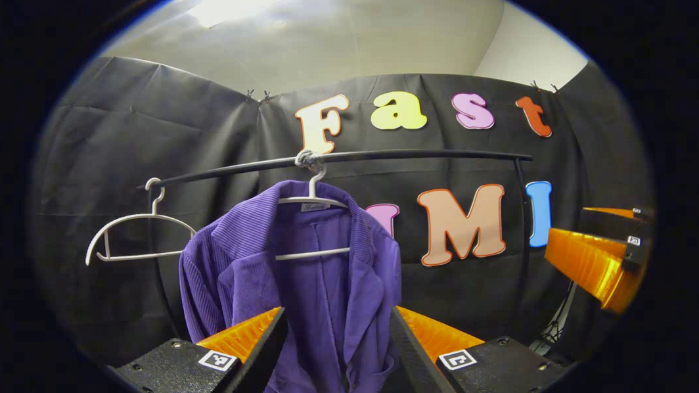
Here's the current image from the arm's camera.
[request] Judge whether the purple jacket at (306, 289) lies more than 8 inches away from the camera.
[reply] yes
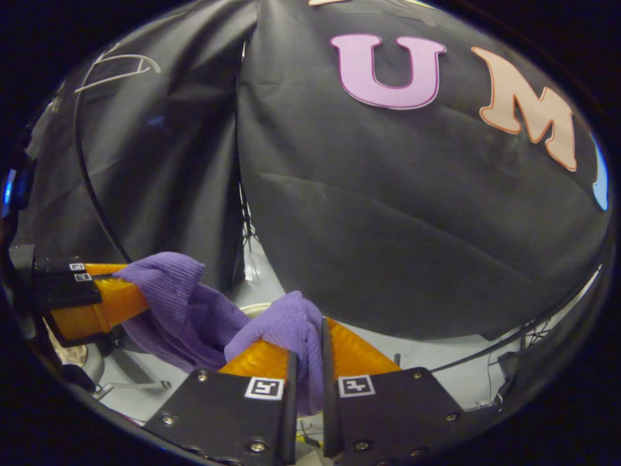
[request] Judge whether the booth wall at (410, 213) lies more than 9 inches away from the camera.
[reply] yes
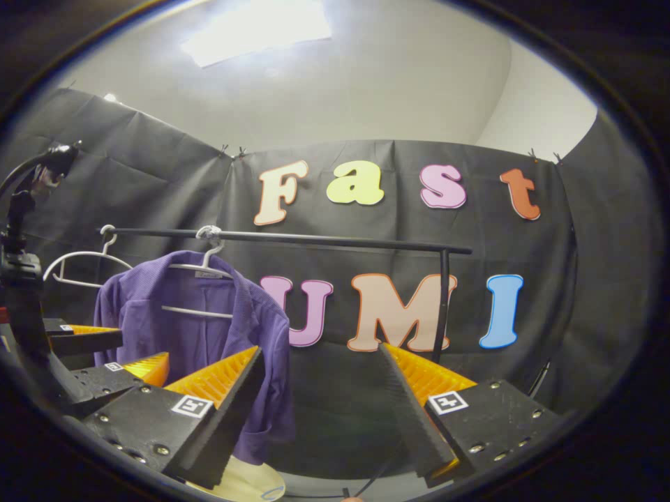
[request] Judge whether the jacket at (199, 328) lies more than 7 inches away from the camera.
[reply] yes
